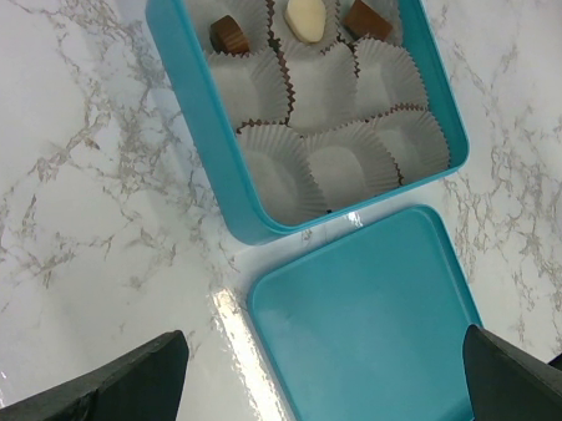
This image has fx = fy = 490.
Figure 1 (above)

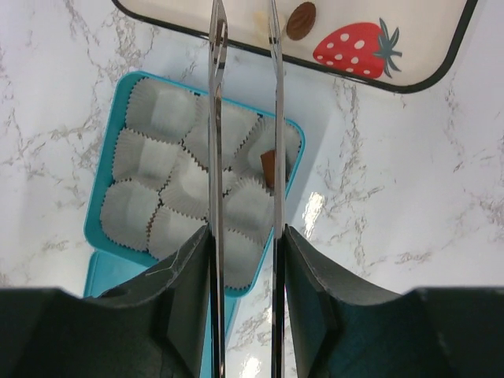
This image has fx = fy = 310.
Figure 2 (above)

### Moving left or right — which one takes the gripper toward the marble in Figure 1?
left

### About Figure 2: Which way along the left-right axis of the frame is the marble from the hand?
right

